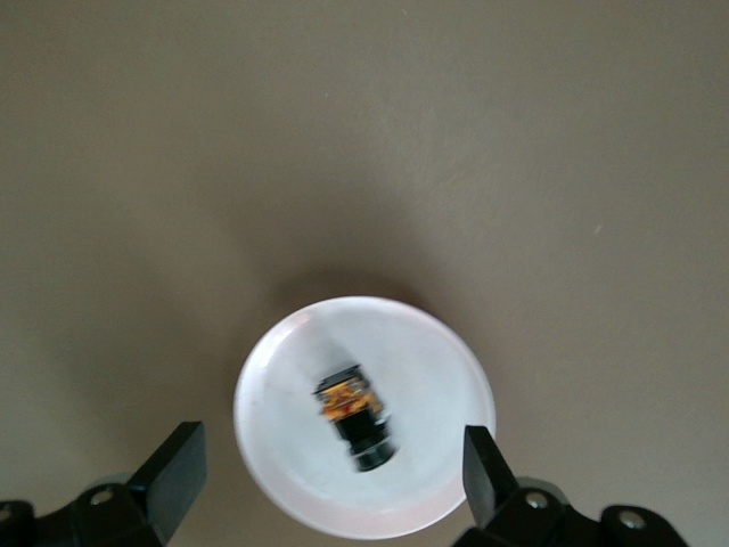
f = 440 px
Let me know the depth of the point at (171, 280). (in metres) 0.327 m
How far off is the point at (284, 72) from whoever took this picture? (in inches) 11.6 in
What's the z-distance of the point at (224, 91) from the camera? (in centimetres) 30.1 cm
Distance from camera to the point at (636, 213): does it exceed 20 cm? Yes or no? yes
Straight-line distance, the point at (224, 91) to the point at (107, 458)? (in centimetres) 30.5 cm
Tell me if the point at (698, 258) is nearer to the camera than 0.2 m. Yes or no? no
